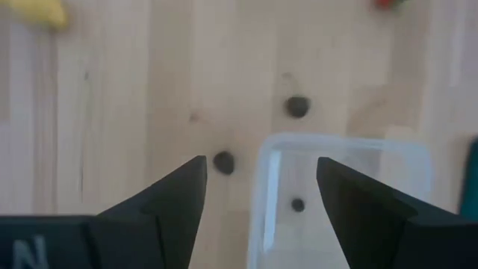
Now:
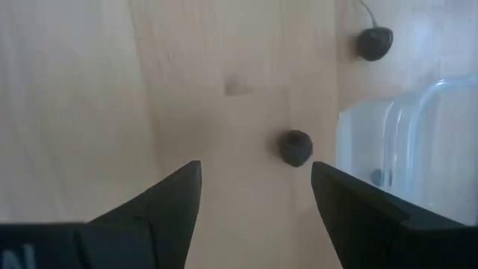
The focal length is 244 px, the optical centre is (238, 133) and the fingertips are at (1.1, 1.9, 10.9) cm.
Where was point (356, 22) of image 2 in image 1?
[288, 92]
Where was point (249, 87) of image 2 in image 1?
[204, 120]
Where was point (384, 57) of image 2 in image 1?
[304, 116]
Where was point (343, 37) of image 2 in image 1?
[279, 101]
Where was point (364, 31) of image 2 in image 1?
[291, 97]
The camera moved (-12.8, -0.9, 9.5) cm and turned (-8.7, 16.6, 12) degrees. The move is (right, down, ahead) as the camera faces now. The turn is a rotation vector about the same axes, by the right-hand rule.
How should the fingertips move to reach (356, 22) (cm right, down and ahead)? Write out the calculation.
Match in image 1: (288, 92)
Lens distortion: small
Corrected for the turn = (288, 92) rotated by (8.7, -16.6, -12) degrees = (204, 51)
Disparity in x = 204 - 356 = -152 px
Pixels from centre = 204 - 238 = -34 px
Depth = (focal length * move right - pixels from centre * move ahead) / disparity = (244 * (-12.8) - (-34) * 9.5) / (-152) = (-3123.2 - (-323)) / (-152) = -2800.2 / (-152) = 18.4 cm
Right of the camera = (x - centre x) * depth / focal length = (356 - 238) * 18.4 / 244 = 8.9 cm
Down from the camera = (y - centre y) * depth / focal length = (22 - 133) * 18.4 / 244 = -8.4 cm
Offset = (right, down, depth) - fingertips = (8.9, -8.4, 18.4) - (1.1, 1.9, 10.9) = (7.8, -10.3, 7.5) cm
Between the fingers? no
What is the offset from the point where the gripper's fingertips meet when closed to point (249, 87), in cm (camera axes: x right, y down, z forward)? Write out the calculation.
Match in image 1: (204, 120)
Lens distortion: small
Corrected for the turn = (204, 120) rotated by (8.7, -16.6, -12) degrees = (119, 96)
Disparity in x = 119 - 249 = -130 px
Pixels from centre = 119 - 238 = -119 px
Depth = (focal length * move right - pixels from centre * move ahead) / disparity = (244 * (-12.8) - (-119) * 9.5) / (-130) = (-3123.2 - (-1130.5)) / (-130) = -1992.7 / (-130) = 15.3 cm
Right of the camera = (x - centre x) * depth / focal length = (249 - 238) * 15.3 / 244 = 0.7 cm
Down from the camera = (y - centre y) * depth / focal length = (87 - 133) * 15.3 / 244 = -2.9 cm
Offset = (right, down, depth) - fingertips = (0.7, -2.9, 15.3) - (1.1, 1.9, 10.9) = (-0.4, -4.8, 4.4) cm
Between the fingers? no
